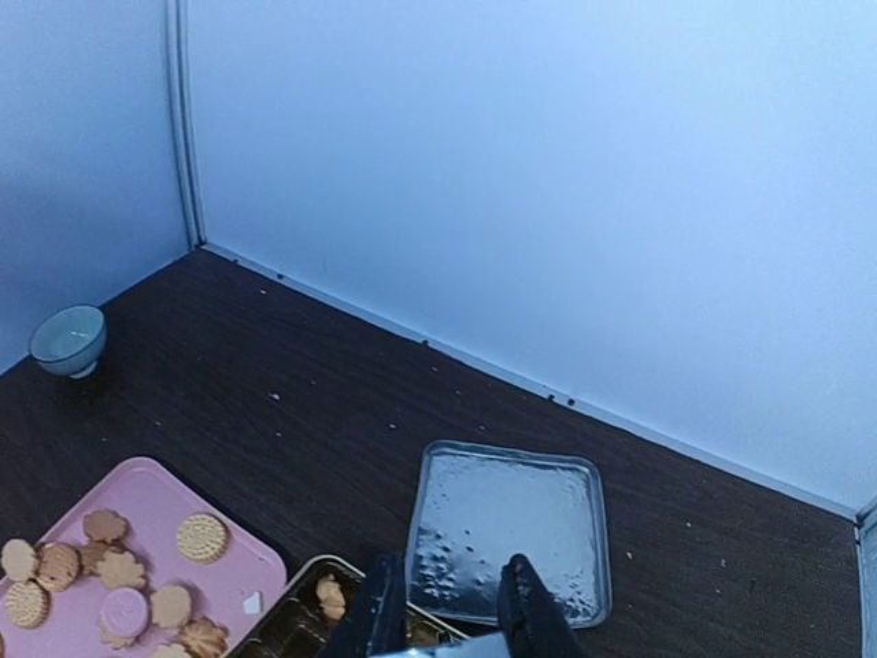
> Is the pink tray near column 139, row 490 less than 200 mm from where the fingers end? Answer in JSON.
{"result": false}
